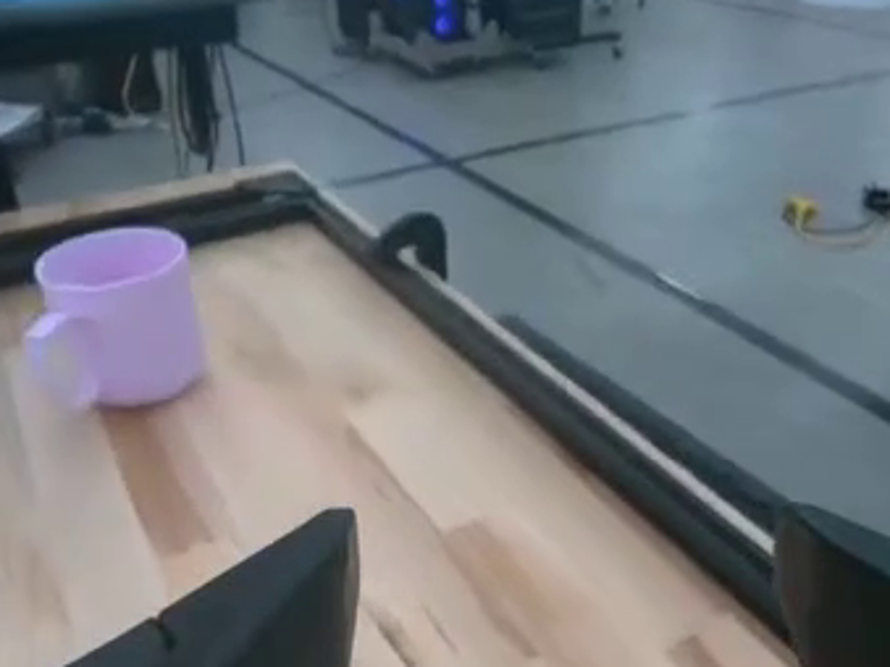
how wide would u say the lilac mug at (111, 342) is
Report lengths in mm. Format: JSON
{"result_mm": 98}

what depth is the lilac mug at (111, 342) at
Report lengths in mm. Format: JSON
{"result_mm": 497}

